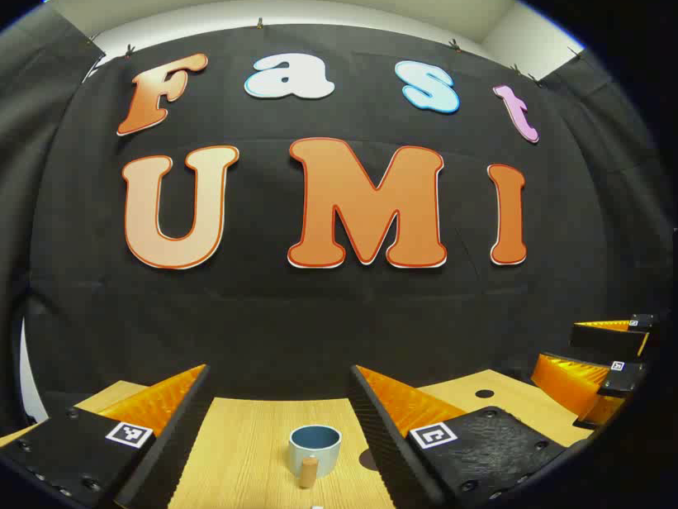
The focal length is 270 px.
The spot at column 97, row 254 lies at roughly 48.2cm from the camera.
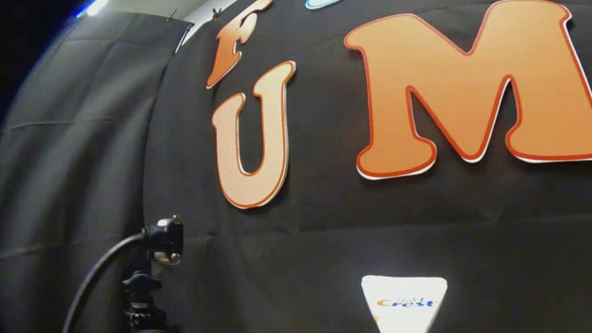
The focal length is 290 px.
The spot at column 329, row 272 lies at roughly 44.2cm from the camera.
